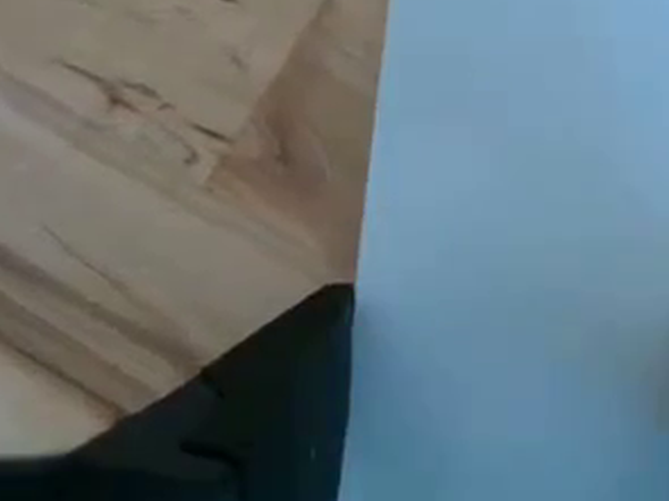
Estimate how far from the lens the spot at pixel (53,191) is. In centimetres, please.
12.3 cm

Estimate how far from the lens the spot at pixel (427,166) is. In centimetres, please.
10.0 cm

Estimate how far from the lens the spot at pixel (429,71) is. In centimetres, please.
10.1 cm

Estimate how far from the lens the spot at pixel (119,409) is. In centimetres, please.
11.8 cm

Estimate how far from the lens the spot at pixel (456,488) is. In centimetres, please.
9.6 cm

